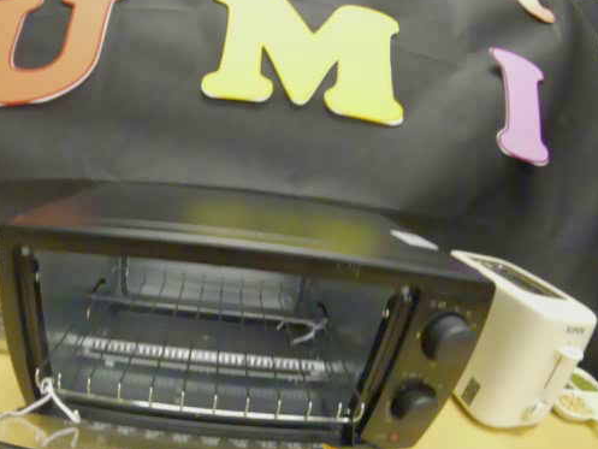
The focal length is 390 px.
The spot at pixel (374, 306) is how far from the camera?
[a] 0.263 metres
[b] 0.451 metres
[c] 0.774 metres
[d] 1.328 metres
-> a
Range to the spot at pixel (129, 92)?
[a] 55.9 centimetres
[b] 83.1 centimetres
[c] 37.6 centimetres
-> a
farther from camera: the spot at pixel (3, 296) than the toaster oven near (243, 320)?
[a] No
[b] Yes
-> a
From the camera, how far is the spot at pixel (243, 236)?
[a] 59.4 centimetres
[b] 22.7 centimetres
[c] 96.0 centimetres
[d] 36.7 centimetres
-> b
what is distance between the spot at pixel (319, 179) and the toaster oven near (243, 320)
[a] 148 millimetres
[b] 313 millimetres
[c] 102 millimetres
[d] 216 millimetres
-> b
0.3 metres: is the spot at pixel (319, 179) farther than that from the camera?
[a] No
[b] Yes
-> b
